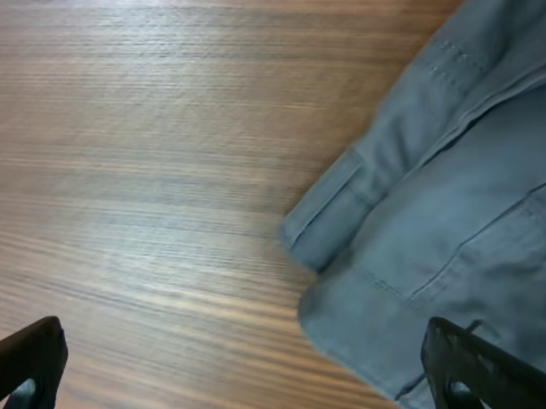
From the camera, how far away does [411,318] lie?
172 millimetres

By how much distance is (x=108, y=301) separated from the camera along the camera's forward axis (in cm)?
20.3

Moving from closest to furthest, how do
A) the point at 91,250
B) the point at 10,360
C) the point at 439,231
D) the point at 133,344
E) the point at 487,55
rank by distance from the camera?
the point at 10,360 → the point at 487,55 → the point at 439,231 → the point at 91,250 → the point at 133,344

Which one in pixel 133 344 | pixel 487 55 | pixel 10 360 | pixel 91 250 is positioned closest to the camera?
pixel 10 360

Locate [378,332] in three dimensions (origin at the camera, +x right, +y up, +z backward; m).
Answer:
(0.048, -0.059, -0.174)

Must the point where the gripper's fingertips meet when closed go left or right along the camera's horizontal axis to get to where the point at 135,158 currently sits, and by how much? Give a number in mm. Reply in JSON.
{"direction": "left", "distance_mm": 57}

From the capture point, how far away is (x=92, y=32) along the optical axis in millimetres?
150

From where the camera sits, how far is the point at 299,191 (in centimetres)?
16.3

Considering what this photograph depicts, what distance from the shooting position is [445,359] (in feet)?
0.29

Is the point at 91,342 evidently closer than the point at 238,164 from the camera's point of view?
No

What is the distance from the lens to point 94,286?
20.0cm

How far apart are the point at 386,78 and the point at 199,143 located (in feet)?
0.26

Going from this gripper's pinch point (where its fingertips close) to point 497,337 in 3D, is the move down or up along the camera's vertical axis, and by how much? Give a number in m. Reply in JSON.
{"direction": "down", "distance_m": 0.027}

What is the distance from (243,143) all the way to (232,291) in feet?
0.25

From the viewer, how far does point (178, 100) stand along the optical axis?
0.16 m

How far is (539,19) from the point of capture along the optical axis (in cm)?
13.0

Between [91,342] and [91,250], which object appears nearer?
[91,250]

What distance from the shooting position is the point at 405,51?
0.14 meters

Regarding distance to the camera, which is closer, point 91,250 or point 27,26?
point 27,26

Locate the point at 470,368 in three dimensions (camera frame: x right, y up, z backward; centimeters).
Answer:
(4.1, -3.4, -7.9)

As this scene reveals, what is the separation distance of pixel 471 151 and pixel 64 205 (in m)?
0.19

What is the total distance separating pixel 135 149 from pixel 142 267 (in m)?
0.06

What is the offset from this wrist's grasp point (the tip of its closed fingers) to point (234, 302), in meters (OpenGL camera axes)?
(-0.013, -0.017, -0.095)

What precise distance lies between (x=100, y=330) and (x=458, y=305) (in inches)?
7.58

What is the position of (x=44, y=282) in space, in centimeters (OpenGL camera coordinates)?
(-13.3, -4.5, -20.5)

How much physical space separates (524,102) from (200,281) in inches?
6.18

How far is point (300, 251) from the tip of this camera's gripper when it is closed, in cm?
8.2
